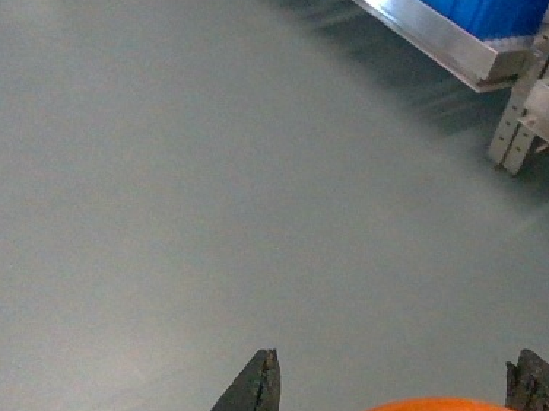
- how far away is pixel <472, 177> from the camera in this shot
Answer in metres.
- 1.609 m
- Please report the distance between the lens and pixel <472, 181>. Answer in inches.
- 62.7 in
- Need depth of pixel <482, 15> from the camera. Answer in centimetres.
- 136.4 cm
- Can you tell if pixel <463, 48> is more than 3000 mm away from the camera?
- no
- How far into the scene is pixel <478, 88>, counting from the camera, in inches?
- 54.7 in
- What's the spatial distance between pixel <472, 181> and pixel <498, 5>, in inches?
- 18.5 in
